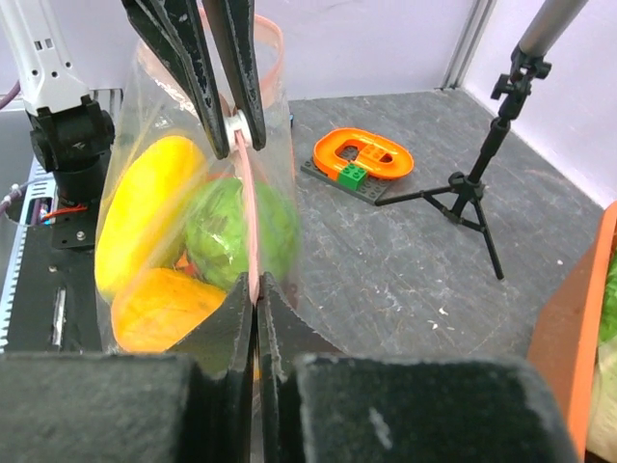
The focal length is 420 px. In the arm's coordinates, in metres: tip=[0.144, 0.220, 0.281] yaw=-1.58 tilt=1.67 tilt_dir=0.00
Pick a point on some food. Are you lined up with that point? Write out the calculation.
Food: at (144, 217)
Going straight down, the gripper lands: below the image
Error right in the image ≈ -0.060 m
Error up in the image ≈ 0.072 m
Image right, in the arm's axes = (cos(yaw), sin(yaw)) = (cos(-1.58), sin(-1.58)) = (-0.009, -1.000)
Image up, in the arm's axes = (-sin(yaw), cos(yaw)) = (1.000, -0.009)
Move = error right * image right + error up * image up = -0.060 * (-0.009, -1.000) + 0.072 * (1.000, -0.009) = (0.073, 0.059) m
Target = tip + move = (0.144, 0.220) + (0.073, 0.059) = (0.217, 0.279) m
Length of the move = sqrt(0.073^2 + 0.059^2) = 0.094 m
Lined up (within 0.02 m)? 0.094 >= 0.02, so no
